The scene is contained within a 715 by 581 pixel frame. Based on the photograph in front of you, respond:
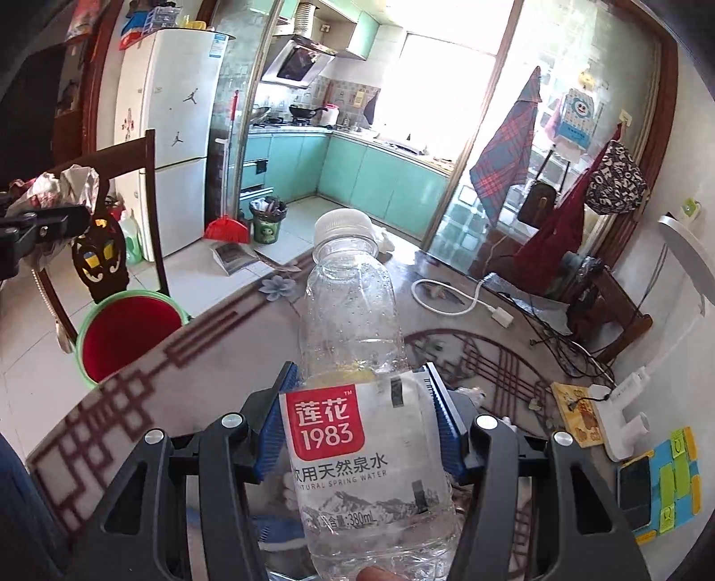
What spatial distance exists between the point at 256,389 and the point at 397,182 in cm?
254.6

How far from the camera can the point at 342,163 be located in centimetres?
258.3

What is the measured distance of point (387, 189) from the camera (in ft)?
8.321

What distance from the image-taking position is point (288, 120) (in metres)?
2.276

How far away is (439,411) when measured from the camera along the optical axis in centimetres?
8.7

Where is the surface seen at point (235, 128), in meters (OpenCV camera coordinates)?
(-0.720, -1.015, 1.259)

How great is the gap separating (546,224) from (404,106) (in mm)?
2444

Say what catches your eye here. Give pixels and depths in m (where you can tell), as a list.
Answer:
- wrapper (58, 183)
- power strip (502, 317): 0.539 m
- white cable (451, 300)
- phone (634, 487)
- bin (125, 331): 0.425 m
- clear empty water bottle (357, 358)

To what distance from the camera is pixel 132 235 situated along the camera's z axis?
125.2 centimetres

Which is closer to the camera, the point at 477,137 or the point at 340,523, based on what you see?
the point at 340,523

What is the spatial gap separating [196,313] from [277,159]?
4.841 feet

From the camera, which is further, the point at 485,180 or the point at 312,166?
the point at 312,166

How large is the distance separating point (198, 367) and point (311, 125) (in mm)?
2860

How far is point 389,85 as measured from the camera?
2.366m

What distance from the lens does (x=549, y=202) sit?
31.53 inches

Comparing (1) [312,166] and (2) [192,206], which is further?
(1) [312,166]

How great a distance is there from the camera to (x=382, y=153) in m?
2.371

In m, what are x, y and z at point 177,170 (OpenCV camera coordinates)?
(-1.071, -0.772, 1.227)
